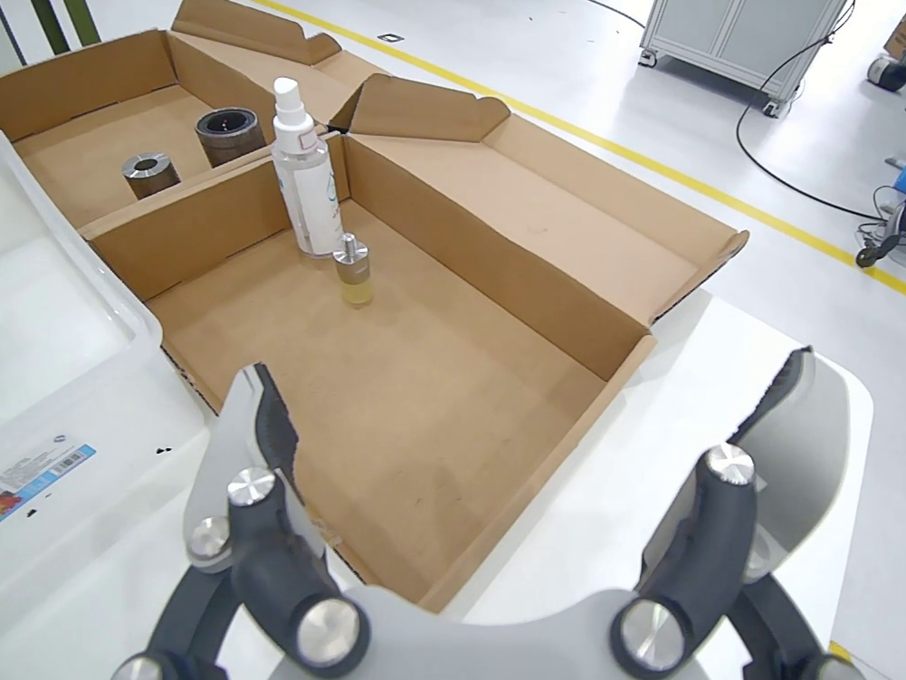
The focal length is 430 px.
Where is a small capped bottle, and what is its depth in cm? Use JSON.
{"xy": [352, 273], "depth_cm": 33.0}
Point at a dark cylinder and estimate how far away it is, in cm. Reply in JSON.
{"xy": [226, 134], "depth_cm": 35.6}
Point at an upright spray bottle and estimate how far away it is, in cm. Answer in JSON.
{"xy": [304, 174], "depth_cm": 31.6}
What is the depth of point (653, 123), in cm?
211.1
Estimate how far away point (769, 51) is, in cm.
220.3
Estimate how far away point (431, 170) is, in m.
0.385
